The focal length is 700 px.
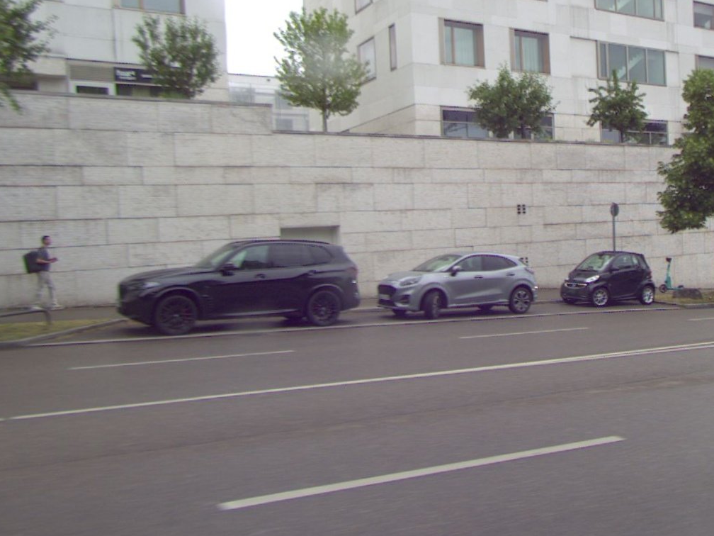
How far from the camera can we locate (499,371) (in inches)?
327

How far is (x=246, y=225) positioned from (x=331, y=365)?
13372 millimetres

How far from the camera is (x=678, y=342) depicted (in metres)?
10.1

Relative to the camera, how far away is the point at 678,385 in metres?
6.98

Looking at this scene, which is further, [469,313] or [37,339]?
[469,313]

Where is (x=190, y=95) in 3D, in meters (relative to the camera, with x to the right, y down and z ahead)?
(-4.78, -4.84, 21.09)

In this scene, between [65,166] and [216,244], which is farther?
[216,244]

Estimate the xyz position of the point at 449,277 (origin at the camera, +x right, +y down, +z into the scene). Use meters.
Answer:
(2.21, 0.21, 16.45)

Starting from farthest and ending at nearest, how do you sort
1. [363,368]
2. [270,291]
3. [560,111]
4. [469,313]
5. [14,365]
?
[560,111] → [469,313] → [270,291] → [14,365] → [363,368]

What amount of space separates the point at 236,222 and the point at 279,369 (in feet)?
44.1

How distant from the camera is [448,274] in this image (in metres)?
16.4

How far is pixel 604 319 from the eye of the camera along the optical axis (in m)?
14.4

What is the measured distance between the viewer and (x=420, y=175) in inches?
955

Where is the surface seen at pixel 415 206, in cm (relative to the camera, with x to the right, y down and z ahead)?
(206, -204, 2415)

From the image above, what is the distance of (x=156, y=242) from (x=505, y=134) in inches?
532

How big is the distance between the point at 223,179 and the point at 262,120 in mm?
2129

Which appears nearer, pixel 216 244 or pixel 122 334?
pixel 122 334

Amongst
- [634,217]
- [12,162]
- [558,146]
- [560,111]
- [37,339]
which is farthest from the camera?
[560,111]

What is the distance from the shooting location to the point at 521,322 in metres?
14.3

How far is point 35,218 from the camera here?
64.2 feet

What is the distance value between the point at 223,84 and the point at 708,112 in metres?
17.0

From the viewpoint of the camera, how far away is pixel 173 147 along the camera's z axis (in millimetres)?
20903

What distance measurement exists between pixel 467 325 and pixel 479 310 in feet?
12.0
